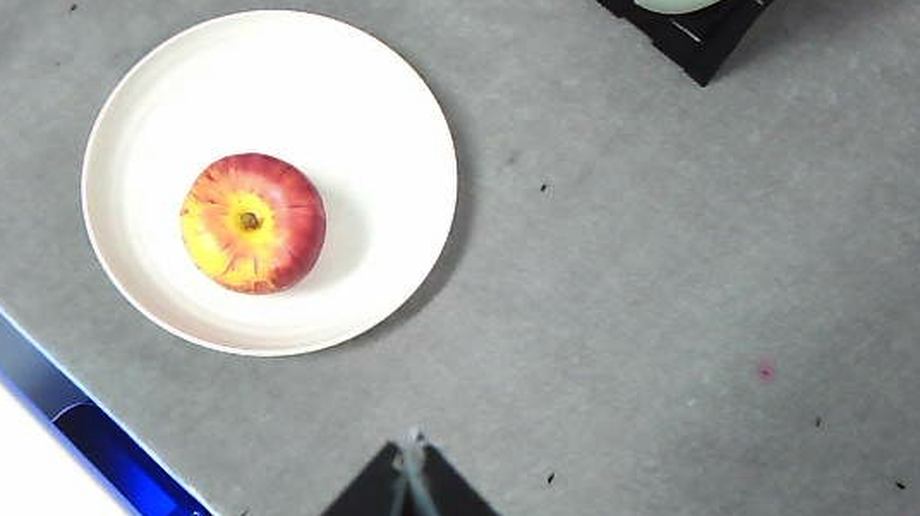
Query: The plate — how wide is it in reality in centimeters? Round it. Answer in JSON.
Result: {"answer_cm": 20}
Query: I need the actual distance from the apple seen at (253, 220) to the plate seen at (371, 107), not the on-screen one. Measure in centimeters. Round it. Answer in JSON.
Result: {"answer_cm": 12}
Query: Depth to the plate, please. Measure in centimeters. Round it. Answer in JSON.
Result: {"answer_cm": 45}
